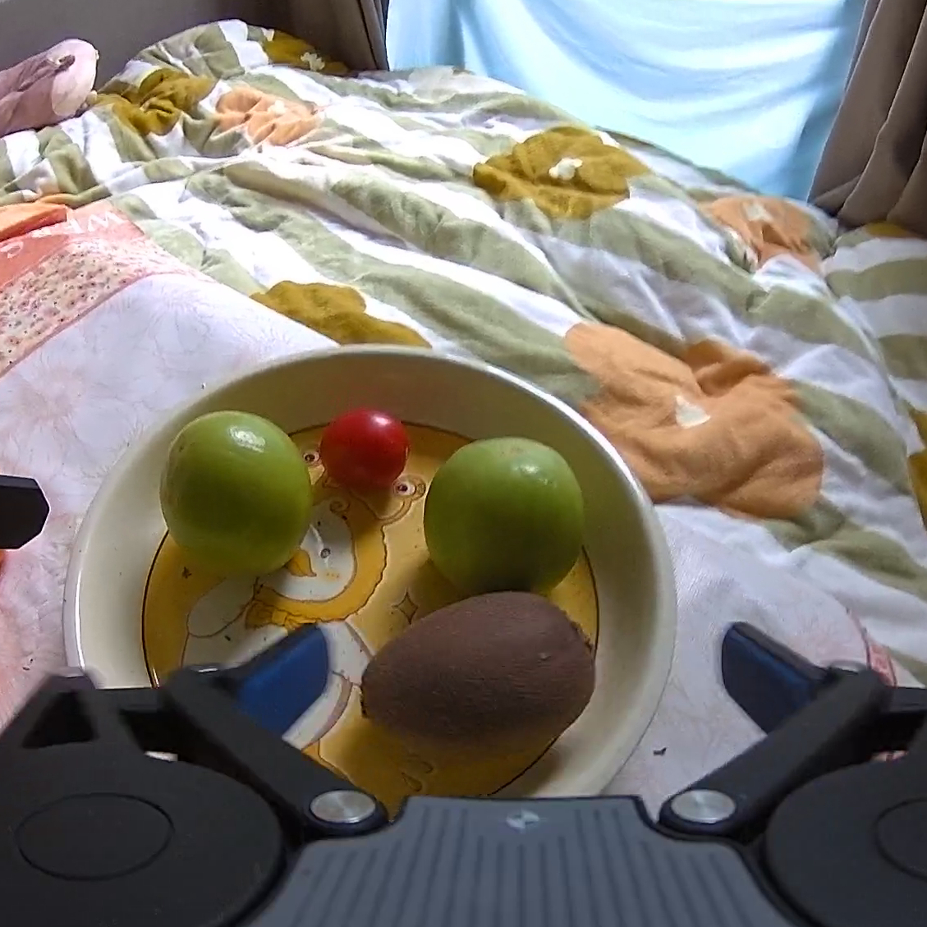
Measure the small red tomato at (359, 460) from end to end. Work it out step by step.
Actual size ≈ 3.1 cm
Edge pixels: (351, 489), (376, 410)
Size in pixels = √((376 − 351)² + (489 − 410)²) = 83 px
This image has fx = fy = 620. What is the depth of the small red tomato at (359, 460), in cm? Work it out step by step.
Distance = focal length × actual size ÷ size in pixels = 620 × 3.1 ÷ 83 = 23.2 cm
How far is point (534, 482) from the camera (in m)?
0.185
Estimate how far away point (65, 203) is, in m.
0.705
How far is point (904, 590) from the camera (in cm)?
44.1
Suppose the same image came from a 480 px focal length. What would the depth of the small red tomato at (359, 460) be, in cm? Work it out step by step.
Distance = focal length × actual size ÷ size in pixels = 480 × 3.1 ÷ 83 = 17.9 cm
